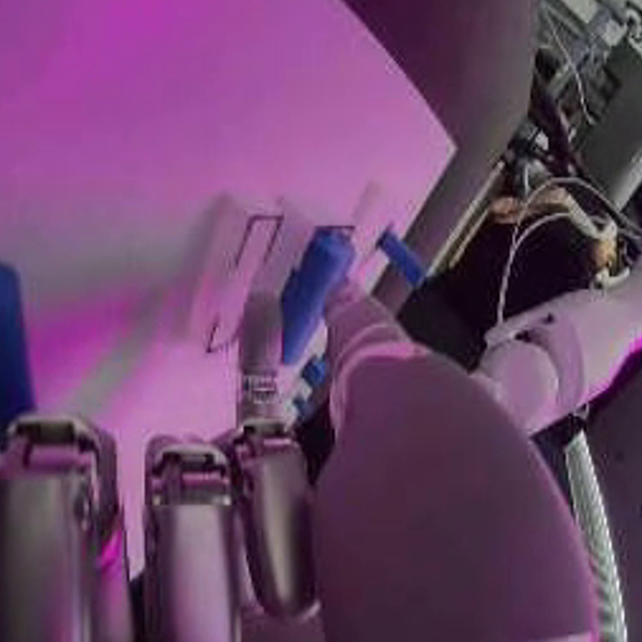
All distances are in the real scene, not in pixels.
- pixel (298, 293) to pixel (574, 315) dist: 36.8cm
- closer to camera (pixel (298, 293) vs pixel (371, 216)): pixel (298, 293)
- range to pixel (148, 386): 13.7cm
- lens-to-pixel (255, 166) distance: 12.1cm
